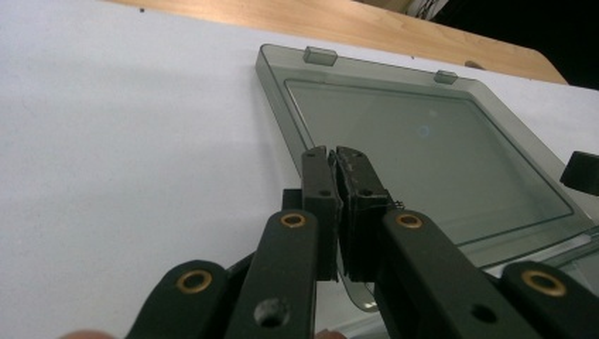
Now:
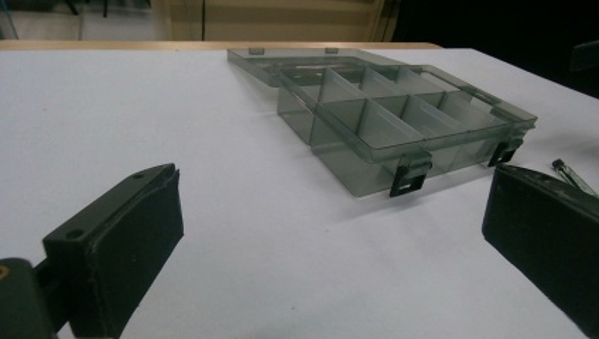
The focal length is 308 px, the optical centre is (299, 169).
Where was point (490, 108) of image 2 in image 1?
out of view
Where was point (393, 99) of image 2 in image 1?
out of view
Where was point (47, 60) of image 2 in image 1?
out of view
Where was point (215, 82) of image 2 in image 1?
[210, 172]
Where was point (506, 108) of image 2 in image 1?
out of view
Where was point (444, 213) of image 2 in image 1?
out of view
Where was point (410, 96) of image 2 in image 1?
out of view
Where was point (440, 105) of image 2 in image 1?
out of view
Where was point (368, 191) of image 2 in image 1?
out of view
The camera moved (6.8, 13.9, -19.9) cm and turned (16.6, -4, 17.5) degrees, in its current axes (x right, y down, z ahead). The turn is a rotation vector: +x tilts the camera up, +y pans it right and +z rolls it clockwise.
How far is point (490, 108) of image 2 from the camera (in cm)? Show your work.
Match in image 1: out of view, so can't triangulate
Depth ≈ 30.2 cm
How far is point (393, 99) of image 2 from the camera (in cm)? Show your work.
Match in image 1: out of view, so can't triangulate
Depth ≈ 25.9 cm
